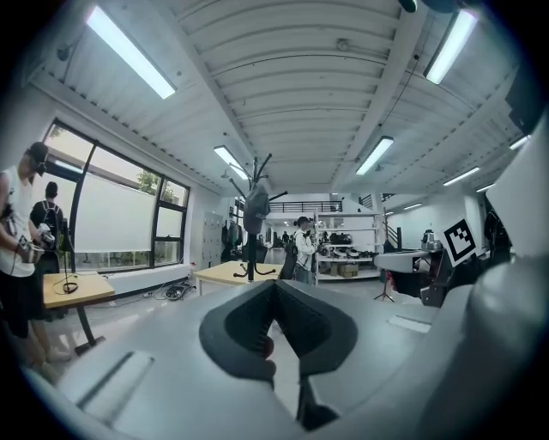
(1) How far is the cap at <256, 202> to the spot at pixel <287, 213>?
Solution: Approximately 5.46 m.
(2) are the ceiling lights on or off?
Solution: switched on
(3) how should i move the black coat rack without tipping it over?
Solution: grip it firmly around the central pole and keep it upright as you lift it.
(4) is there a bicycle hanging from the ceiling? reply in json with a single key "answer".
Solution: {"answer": "no"}
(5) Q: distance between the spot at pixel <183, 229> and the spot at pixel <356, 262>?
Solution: Approximately 4.82 m.
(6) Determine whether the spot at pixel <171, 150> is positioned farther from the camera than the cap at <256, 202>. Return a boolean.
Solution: True
